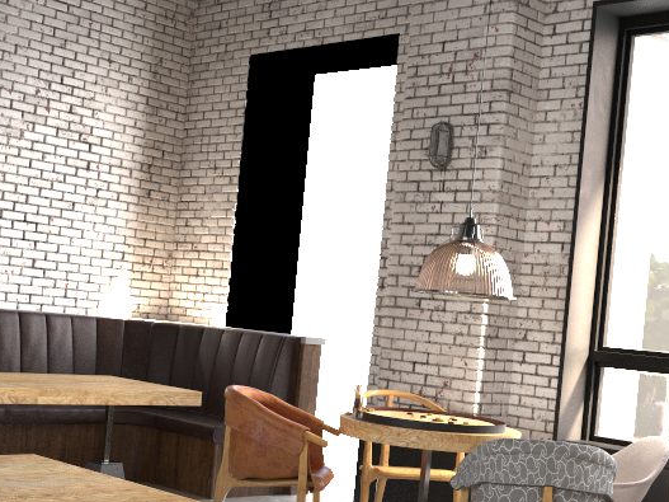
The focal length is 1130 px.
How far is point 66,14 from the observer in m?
8.86

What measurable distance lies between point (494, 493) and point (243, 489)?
3.61m

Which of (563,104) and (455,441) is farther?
(563,104)

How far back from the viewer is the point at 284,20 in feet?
29.3

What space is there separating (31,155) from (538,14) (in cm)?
396

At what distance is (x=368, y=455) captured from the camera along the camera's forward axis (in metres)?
6.21

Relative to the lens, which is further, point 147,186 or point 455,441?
point 147,186

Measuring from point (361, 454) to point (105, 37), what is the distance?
12.9ft

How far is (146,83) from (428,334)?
366cm

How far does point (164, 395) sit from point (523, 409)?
2.24 meters

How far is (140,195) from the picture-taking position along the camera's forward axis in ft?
30.8

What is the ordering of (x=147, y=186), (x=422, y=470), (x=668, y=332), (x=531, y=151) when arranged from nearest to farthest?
(x=422, y=470) < (x=668, y=332) < (x=531, y=151) < (x=147, y=186)

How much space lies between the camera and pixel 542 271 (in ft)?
23.1

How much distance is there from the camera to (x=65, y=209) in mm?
8886

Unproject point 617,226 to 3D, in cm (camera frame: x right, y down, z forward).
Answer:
(176, -15, 704)

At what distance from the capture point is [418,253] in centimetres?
729

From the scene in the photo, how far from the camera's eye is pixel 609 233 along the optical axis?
7.02 metres

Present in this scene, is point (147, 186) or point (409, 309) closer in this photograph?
point (409, 309)

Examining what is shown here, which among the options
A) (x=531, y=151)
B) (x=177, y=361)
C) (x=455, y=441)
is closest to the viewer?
(x=455, y=441)

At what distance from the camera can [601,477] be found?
14.4 feet

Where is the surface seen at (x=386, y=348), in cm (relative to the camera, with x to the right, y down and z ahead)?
(34, 65, 739)

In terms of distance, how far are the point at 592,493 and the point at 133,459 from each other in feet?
14.7

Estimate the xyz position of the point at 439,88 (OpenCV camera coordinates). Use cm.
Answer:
(68, -104, 733)
